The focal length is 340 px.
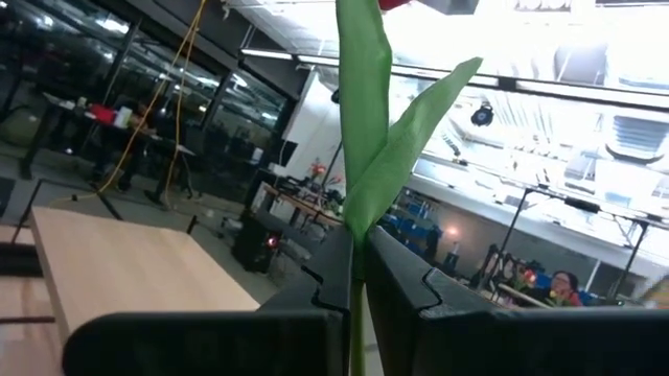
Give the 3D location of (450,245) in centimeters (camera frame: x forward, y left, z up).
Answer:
(452.5, -156.5, -81.4)

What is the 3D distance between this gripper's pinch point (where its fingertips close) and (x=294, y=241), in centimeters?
337.9

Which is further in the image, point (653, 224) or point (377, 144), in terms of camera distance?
point (653, 224)

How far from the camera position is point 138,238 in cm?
43.0

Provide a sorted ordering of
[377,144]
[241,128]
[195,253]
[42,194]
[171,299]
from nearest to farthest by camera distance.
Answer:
[377,144] → [171,299] → [195,253] → [42,194] → [241,128]

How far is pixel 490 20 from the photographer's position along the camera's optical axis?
257.4 centimetres

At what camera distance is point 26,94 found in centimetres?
339.4

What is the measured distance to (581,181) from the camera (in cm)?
392.0

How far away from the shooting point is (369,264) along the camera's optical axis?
90 millimetres

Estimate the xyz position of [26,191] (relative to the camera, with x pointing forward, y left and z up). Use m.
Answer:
(2.726, 2.482, -0.056)

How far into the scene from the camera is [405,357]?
65 mm

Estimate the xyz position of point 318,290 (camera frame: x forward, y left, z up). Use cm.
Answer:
(6.5, 0.3, -2.0)

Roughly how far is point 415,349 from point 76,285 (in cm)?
32.1

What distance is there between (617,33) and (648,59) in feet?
0.883

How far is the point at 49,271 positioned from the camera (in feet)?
0.934

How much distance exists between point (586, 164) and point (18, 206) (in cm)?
547.4

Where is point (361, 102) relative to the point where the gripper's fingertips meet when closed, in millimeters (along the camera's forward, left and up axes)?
(5, 1, 46)

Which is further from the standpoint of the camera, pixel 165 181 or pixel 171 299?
pixel 165 181

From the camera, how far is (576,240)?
3.797 meters

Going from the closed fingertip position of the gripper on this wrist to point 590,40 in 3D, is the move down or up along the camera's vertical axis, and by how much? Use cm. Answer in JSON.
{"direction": "up", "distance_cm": 99.6}

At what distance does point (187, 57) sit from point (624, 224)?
542.2 centimetres

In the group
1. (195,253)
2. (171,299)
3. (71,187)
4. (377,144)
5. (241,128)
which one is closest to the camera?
(377,144)

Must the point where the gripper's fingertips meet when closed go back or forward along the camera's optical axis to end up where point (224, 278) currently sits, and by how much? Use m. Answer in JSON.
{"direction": "forward", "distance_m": 0.319}

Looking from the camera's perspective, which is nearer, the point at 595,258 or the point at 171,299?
the point at 171,299

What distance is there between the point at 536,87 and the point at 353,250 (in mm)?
2831

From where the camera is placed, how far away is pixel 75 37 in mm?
3568

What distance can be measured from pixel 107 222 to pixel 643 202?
15.694ft
